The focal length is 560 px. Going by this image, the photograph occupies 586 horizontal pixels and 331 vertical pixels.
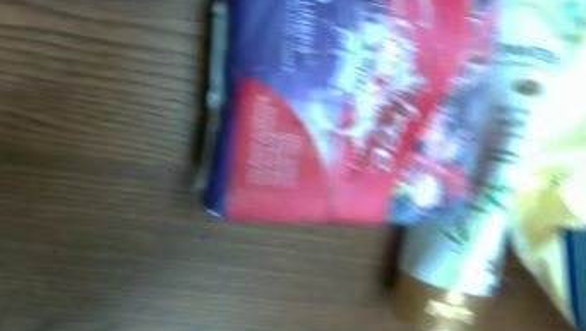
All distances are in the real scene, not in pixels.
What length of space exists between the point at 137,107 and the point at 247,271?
0.109 m

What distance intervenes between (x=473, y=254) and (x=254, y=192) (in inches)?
4.67

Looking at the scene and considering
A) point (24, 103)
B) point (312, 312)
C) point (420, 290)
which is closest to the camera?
point (24, 103)

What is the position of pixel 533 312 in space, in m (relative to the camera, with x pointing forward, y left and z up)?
(0.363, -0.150, -0.094)

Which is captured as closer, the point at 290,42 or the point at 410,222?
the point at 290,42

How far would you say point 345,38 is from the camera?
0.795 feet

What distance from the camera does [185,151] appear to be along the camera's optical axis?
291 millimetres

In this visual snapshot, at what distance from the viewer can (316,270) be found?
0.321m

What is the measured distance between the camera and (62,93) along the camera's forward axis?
0.271 m

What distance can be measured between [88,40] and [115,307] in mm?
142

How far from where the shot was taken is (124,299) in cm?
29.4

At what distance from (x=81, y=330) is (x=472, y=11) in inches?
9.84

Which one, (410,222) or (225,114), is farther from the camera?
(410,222)

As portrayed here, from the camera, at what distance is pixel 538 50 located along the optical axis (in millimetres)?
282

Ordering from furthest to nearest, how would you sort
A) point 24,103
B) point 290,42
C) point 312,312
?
point 312,312, point 24,103, point 290,42

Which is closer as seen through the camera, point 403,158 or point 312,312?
point 403,158

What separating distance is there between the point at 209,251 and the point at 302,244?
5.3 centimetres

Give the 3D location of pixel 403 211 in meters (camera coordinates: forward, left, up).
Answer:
(0.265, -0.050, -0.022)

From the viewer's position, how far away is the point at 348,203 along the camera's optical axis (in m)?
0.257

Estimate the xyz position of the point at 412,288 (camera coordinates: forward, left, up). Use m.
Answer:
(0.300, -0.062, -0.066)

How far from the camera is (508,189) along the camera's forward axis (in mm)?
282

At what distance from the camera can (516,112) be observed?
0.916ft

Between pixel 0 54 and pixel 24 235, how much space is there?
9.2 cm
